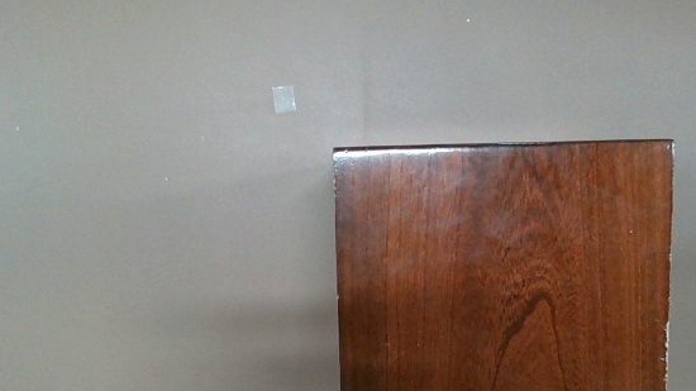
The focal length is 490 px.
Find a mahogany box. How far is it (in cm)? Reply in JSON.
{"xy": [501, 330], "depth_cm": 37.6}
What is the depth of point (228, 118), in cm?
56.9
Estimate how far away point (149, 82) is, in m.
0.566
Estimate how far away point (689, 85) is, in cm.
56.4
